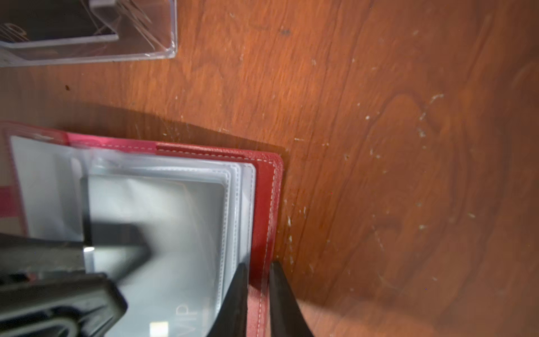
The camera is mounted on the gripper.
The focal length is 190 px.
A puck slides from the tray at (171, 34) horizontally toward the left border of the image. Will it go over the image's central vertical line?
[A] no
[B] yes
-> A
If you covered the half of the photo that does show the part of the tray at (171, 34), which half would stay visible, left or right?
[A] left
[B] right
-> B
